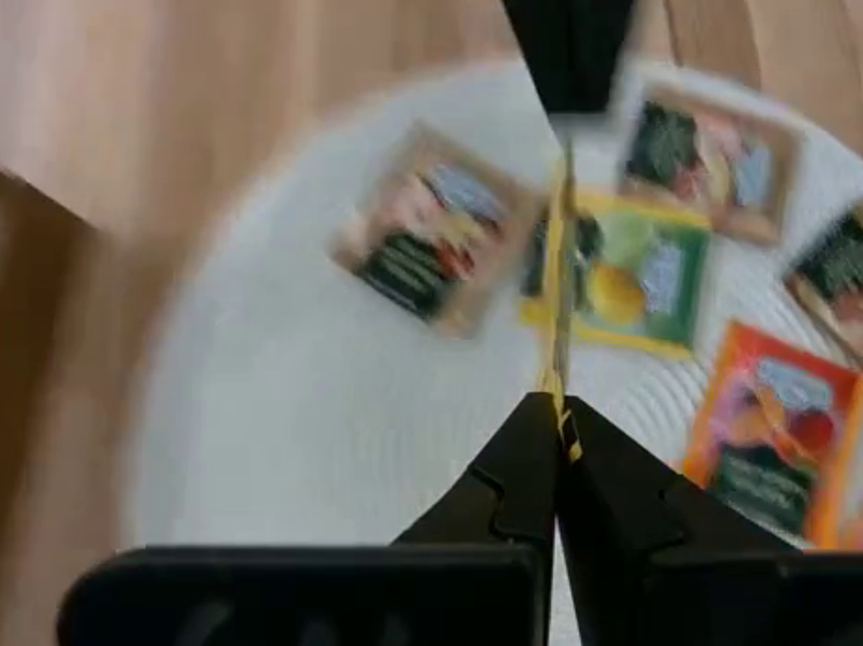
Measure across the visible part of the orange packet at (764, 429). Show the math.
Physical size ≈ 6.6 cm
Endpoints: (701, 408), (849, 459)
Size in the image = √((849 − 701)² + (459 − 408)²) = 157 px
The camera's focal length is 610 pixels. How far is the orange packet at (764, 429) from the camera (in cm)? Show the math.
Distance from the camera = focal length × physical size ÷ size in the image = 610 × 6.6 ÷ 157 = 25.6 cm
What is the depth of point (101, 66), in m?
0.284
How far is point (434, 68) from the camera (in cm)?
29.3
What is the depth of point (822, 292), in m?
0.268
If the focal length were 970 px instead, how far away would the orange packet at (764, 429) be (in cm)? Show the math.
Distance from the camera = focal length × physical size ÷ size in the image = 970 × 6.6 ÷ 157 = 40.8 cm
